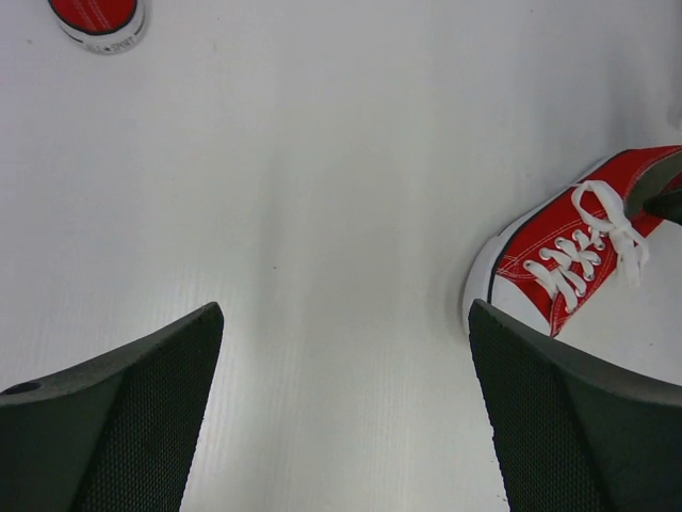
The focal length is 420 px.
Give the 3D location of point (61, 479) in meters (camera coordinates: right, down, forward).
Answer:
(-0.047, 0.036, 0.068)

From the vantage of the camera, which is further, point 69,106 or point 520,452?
point 69,106

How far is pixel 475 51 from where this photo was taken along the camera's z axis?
1.299ft

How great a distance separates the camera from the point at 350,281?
344 mm

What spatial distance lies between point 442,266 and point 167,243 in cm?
22.5

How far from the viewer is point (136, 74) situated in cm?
33.1

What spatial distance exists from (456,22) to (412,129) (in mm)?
122

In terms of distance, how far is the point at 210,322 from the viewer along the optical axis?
0.443 feet

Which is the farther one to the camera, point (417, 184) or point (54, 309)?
point (417, 184)

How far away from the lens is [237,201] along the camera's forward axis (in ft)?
1.094

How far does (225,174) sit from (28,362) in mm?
194

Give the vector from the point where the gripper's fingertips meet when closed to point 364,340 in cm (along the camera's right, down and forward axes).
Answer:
(1.6, 4.9, 19.1)

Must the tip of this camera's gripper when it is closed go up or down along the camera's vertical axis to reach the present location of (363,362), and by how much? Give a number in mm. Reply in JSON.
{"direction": "down", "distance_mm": 66}

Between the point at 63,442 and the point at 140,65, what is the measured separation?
34.4cm

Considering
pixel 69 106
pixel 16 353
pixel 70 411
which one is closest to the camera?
pixel 70 411

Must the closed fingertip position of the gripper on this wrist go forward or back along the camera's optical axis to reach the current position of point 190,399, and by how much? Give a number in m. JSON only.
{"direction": "back", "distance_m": 0.031}

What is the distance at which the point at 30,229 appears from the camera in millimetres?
302

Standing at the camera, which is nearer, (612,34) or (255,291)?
(255,291)

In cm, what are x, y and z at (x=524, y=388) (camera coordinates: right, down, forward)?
(4.3, 3.1, 10.0)

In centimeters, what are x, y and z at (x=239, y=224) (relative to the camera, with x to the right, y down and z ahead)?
(-8.5, -2.6, 33.2)

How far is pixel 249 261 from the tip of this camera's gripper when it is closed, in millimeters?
196

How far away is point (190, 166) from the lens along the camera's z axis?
1.081 ft

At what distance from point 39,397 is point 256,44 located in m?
0.352

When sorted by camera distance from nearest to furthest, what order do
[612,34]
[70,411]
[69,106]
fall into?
[70,411], [69,106], [612,34]

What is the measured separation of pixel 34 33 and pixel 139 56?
76 millimetres

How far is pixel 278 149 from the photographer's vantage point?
1.133ft

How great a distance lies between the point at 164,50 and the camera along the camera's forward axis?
337mm
